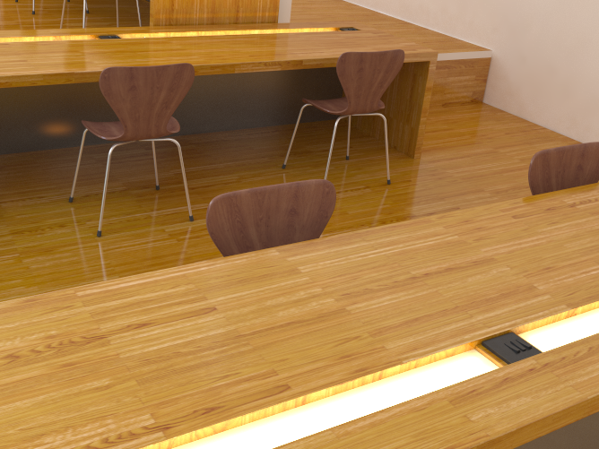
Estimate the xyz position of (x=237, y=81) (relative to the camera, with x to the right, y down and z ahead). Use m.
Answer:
(-0.35, -0.81, 4.44)

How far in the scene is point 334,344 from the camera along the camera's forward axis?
1.58m

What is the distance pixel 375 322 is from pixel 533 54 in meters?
4.02

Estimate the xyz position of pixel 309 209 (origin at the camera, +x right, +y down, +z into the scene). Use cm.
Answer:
(3, -4, 214)

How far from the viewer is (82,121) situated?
325 cm

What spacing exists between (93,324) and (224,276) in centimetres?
33

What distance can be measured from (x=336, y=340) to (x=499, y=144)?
11.4ft

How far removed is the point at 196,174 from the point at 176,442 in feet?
8.82

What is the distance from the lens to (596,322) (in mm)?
1809

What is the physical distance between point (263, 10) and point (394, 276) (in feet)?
9.49

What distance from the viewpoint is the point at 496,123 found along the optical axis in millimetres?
5206

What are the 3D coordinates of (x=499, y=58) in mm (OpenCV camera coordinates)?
(1386, -1148, 5465)

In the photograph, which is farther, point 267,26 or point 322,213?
point 267,26

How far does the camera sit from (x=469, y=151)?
15.2 feet

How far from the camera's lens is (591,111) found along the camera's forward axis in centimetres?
491

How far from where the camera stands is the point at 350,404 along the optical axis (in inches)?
57.2

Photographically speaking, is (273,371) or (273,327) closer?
(273,371)

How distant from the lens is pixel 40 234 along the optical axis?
3.18m

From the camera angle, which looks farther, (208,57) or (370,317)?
(208,57)

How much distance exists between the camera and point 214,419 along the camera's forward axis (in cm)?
135

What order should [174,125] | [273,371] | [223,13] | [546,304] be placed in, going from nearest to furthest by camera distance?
[273,371] < [546,304] < [174,125] < [223,13]

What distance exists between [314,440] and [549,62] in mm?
4353

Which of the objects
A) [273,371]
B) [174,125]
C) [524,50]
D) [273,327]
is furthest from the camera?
[524,50]
